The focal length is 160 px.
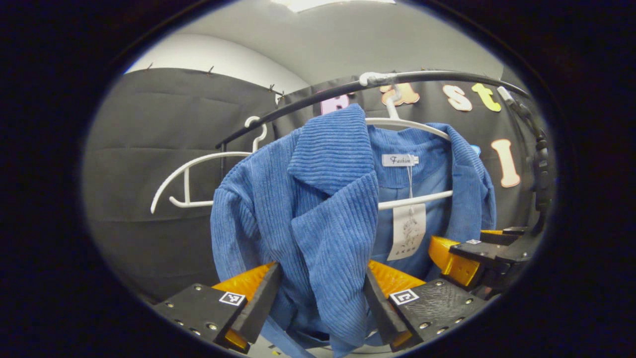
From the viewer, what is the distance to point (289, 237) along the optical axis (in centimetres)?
12.2

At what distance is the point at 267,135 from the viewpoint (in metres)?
1.066

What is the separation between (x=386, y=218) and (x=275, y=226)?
14.7 centimetres

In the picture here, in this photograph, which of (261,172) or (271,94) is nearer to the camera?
(261,172)

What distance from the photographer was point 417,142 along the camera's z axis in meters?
0.190

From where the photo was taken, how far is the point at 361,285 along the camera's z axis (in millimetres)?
90

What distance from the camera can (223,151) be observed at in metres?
0.426

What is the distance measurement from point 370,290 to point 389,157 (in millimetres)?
165

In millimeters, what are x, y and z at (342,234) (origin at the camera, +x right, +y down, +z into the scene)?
(15, 38, 94)

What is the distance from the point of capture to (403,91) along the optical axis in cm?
71.9

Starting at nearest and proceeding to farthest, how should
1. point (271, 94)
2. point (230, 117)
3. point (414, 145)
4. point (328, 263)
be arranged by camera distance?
1. point (328, 263)
2. point (414, 145)
3. point (230, 117)
4. point (271, 94)

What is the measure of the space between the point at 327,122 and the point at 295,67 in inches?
112.91

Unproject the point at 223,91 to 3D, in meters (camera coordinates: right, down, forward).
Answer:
(-0.694, -0.749, 0.833)

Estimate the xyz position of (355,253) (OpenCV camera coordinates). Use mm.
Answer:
(23, 51, 89)

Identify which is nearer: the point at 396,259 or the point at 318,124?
the point at 318,124

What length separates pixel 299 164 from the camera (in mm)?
123

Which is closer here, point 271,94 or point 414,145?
point 414,145

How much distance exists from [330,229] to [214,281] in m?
1.007

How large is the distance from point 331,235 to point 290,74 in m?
2.809

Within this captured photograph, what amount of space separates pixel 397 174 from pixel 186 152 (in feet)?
3.092

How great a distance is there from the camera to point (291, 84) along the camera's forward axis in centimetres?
196.7

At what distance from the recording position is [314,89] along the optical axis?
1.046 metres

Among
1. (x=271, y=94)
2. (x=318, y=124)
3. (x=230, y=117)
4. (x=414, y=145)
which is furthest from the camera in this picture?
(x=271, y=94)
